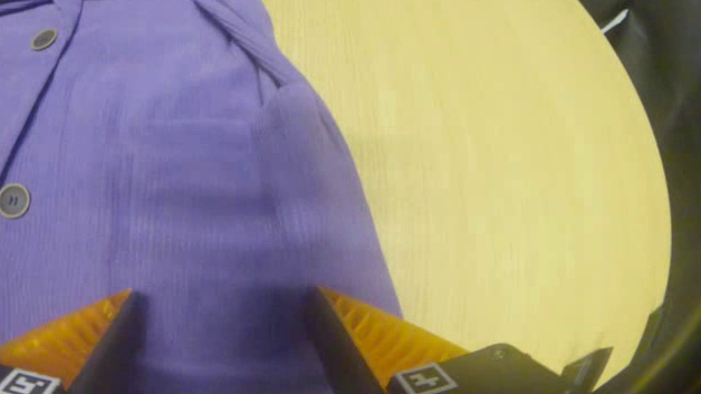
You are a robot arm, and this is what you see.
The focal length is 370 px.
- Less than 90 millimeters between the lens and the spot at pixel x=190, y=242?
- No.
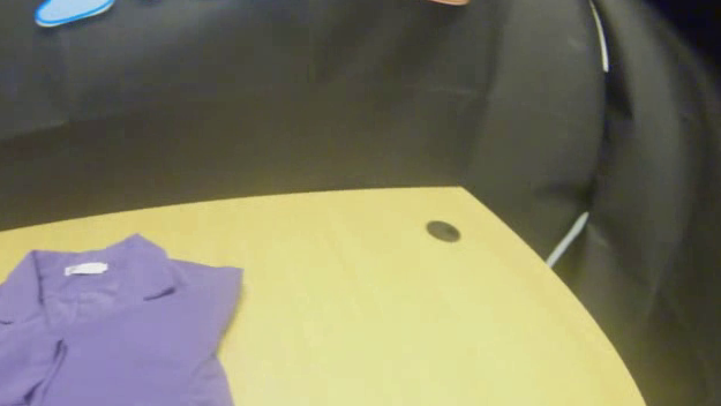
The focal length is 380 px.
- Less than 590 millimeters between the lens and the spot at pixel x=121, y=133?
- Yes.
